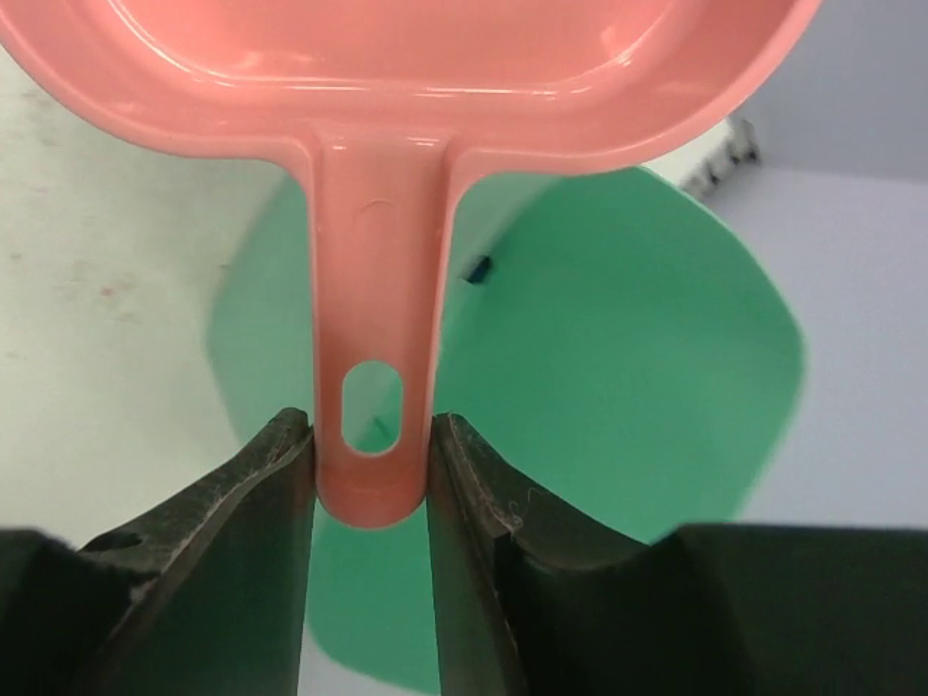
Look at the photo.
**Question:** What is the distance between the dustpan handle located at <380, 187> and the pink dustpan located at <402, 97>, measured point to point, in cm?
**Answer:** approx 2.2 cm

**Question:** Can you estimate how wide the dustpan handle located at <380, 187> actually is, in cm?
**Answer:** Somewhere near 2.4 cm.

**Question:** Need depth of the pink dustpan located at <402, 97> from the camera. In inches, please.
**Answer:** It's roughly 4.8 in from the lens.

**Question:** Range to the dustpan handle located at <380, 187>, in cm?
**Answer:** Roughly 11.3 cm from the viewpoint.

